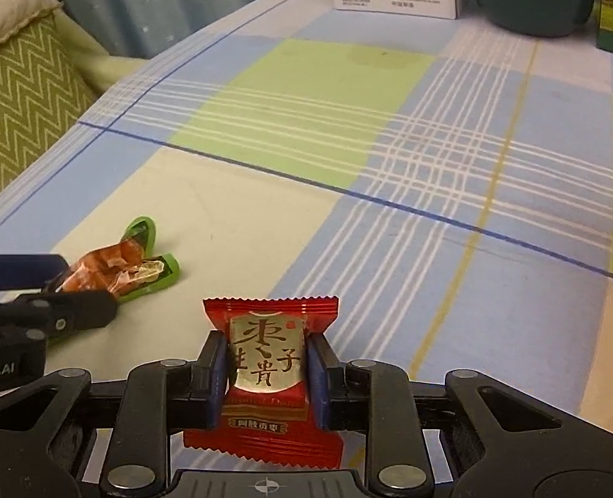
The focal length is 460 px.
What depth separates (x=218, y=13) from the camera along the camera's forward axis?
0.832m

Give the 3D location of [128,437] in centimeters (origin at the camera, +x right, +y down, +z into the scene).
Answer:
(-2.8, 3.0, 6.6)

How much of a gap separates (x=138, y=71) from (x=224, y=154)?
0.654 feet

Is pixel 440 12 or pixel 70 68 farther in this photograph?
pixel 70 68

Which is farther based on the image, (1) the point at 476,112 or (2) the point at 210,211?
(1) the point at 476,112

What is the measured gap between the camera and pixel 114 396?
8.5 cm

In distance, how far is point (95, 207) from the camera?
28.6 centimetres

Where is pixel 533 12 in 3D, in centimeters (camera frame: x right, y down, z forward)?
(20.5, -20.4, 33.5)

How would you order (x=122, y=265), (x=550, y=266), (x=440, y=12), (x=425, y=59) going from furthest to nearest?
(x=440, y=12)
(x=425, y=59)
(x=122, y=265)
(x=550, y=266)

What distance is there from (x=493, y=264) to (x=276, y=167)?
0.141 meters

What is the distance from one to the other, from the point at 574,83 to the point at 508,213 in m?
0.164

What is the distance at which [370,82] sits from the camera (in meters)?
0.330

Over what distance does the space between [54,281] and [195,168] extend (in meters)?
0.122

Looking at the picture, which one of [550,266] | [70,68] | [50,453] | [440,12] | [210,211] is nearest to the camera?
[50,453]

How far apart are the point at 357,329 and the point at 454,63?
0.809ft

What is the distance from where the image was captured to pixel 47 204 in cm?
30.1

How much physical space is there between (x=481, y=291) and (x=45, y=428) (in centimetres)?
18.1

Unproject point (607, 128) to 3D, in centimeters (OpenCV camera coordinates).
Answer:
(20.3, -7.7, 25.6)

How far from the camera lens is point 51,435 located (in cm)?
6.2

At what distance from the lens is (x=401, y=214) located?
23.7cm

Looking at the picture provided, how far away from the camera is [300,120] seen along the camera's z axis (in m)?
0.310

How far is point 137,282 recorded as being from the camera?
22.3 cm

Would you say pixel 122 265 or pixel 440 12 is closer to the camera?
pixel 122 265
